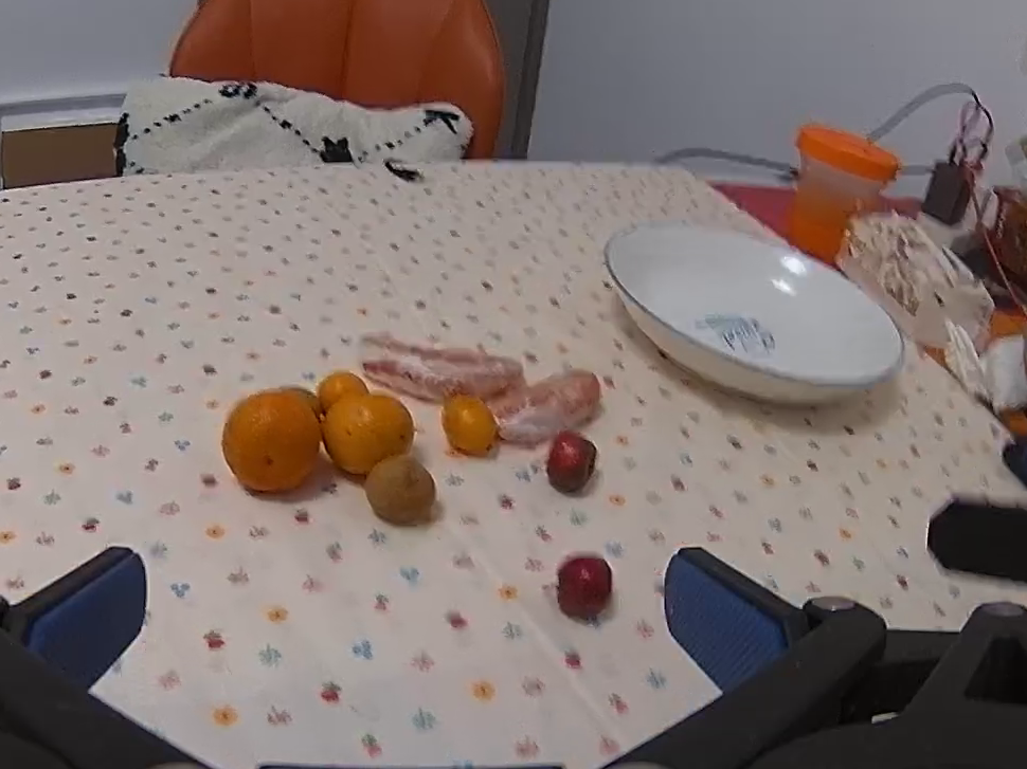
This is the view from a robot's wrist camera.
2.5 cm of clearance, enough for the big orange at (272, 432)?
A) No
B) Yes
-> A) No
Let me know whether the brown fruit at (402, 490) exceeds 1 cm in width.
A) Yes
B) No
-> A) Yes
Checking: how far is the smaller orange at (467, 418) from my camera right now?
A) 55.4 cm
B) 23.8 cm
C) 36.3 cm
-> C) 36.3 cm
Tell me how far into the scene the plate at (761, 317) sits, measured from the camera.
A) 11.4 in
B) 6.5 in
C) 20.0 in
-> C) 20.0 in
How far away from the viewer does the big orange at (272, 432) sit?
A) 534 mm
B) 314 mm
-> B) 314 mm
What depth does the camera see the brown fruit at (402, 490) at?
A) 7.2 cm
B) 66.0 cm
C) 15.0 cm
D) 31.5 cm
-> D) 31.5 cm
